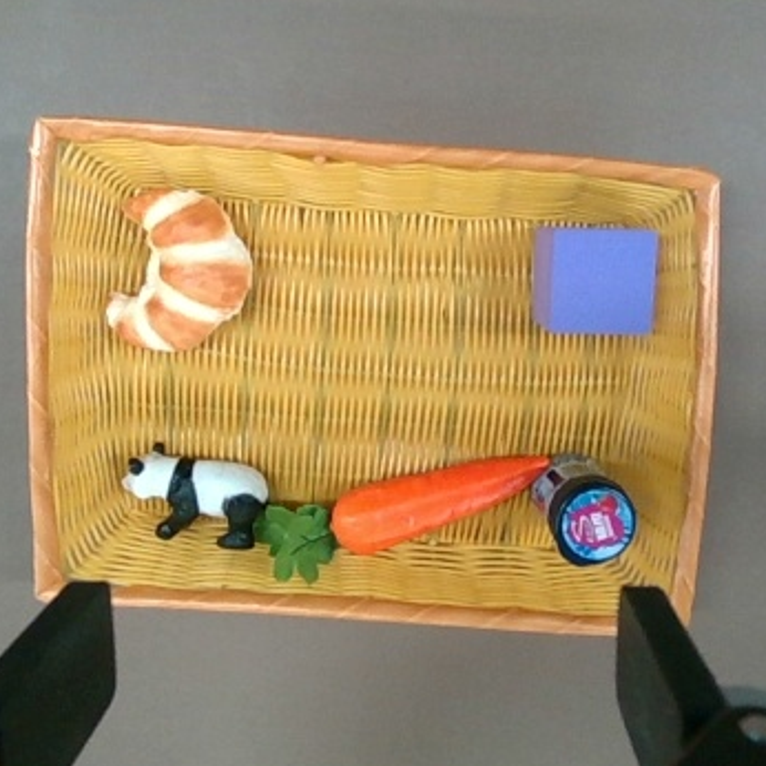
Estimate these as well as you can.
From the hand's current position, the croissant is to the left.
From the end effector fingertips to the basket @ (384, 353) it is 394 mm.
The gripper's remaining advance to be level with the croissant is 340 mm.
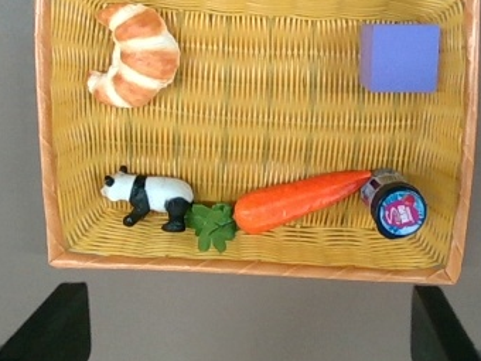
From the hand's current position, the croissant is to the left.
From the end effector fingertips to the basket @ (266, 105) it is 398 mm.
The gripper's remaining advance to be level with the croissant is 341 mm.
